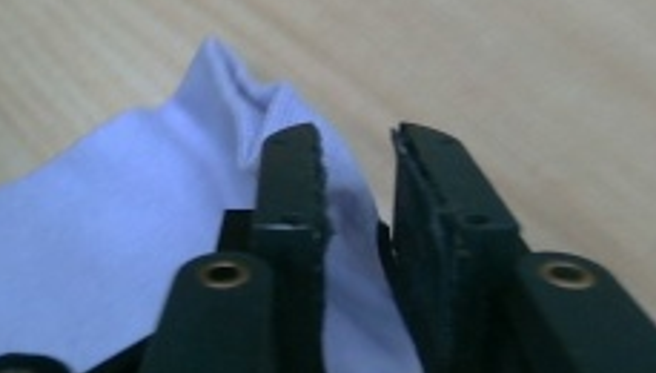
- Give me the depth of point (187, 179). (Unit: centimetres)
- 14.6 centimetres
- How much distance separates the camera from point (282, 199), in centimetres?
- 8.3 centimetres
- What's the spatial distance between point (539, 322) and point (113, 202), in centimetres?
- 11.0 centimetres
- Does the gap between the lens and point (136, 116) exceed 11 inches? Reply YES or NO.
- NO
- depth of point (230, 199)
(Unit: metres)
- 0.141 metres
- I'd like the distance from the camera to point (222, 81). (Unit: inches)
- 6.4 inches
